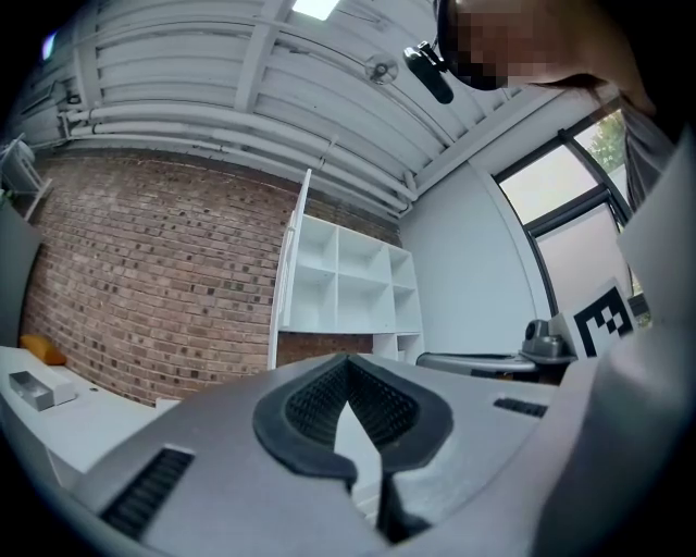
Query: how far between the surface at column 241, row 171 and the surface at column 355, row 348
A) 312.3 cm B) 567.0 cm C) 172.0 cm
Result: C) 172.0 cm
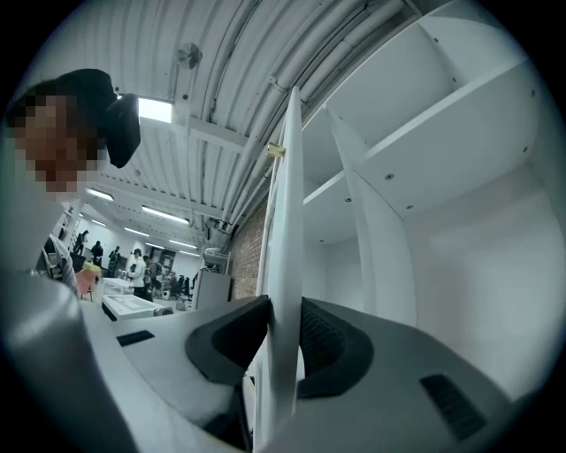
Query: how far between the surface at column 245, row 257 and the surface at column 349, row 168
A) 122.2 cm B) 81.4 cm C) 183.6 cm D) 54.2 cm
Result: C) 183.6 cm
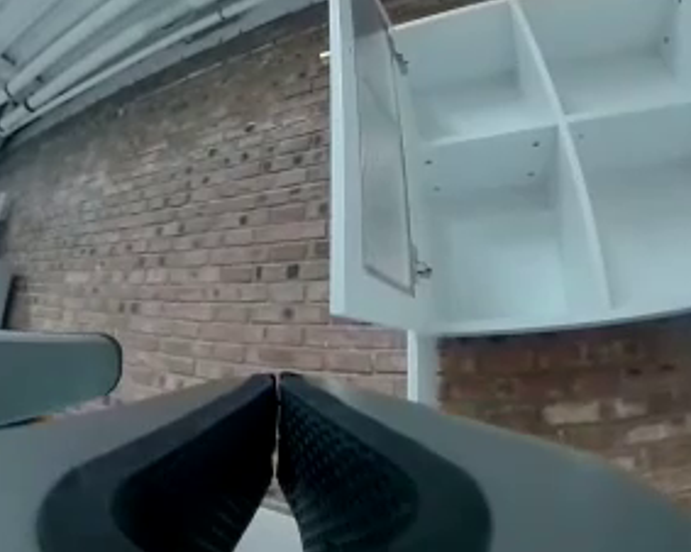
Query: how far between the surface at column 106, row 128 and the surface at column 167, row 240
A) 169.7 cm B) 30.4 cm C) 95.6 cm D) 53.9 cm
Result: C) 95.6 cm
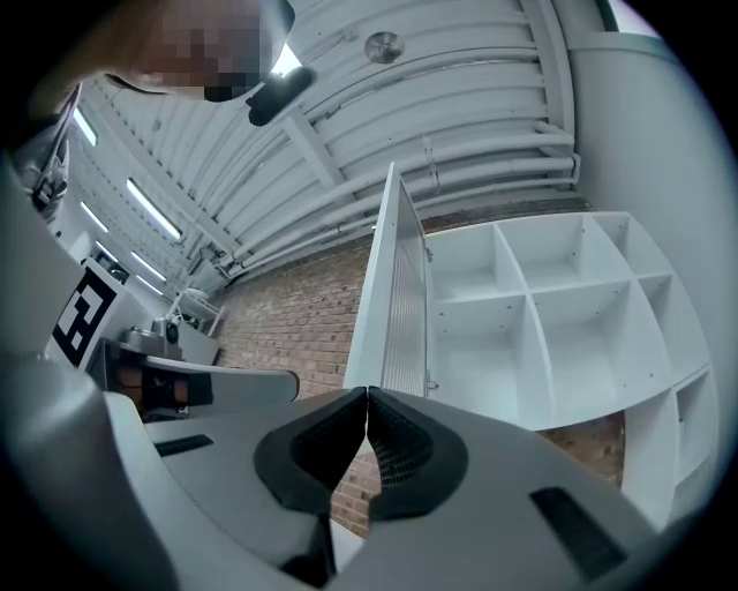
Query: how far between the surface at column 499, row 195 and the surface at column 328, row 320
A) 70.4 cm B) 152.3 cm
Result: B) 152.3 cm
